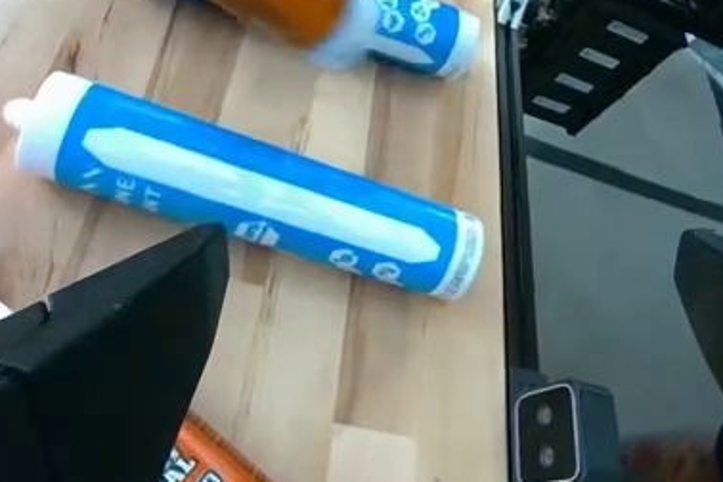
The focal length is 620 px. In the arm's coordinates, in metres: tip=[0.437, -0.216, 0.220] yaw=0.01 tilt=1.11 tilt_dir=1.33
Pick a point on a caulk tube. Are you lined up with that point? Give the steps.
Caulk tube: at (109, 144)
Going straight down, the gripper lands at: (227, 473)
Gap right in the picture ≈ -0.077 m
Gap up in the picture ≈ 0.117 m
Picture right, in the arm's axes = (cos(yaw), sin(yaw)) = (cos(0.01), sin(0.01)) = (1.000, 0.010)
Picture up, in the arm's axes = (-sin(yaw), cos(yaw)) = (-0.010, 1.000)
Move = gap right · picture right + gap up · picture up = -0.077 · (1.000, 0.010) + 0.117 · (-0.010, 1.000) = (-0.078, 0.116) m
Target = tip + move = (0.437, -0.216) + (-0.078, 0.116) = (0.359, -0.100) m
Length of the move = √((-0.078)² + 0.116²) = 0.140 m
Lined up (within 0.02 m)? 0.140 ≥ 0.02, so no
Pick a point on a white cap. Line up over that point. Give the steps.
White cap: at (37, 117)
Going straight down, the gripper lands at: (227, 473)
Gap right in the picture ≈ -0.109 m
Gap up in the picture ≈ 0.126 m
Picture right, in the arm's axes = (cos(yaw), sin(yaw)) = (cos(0.01), sin(0.01)) = (1.000, 0.010)
Picture up, in the arm's axes = (-sin(yaw), cos(yaw)) = (-0.010, 1.000)
Move = gap right · picture right + gap up · picture up = -0.109 · (1.000, 0.010) + 0.126 · (-0.010, 1.000) = (-0.110, 0.125) m
Target = tip + move = (0.437, -0.216) + (-0.110, 0.125) = (0.327, -0.091) m
Length of the move = √((-0.110)² + 0.125²) = 0.167 m
Lined up before moving (within 0.02 m)? 0.167 ≥ 0.02, so no
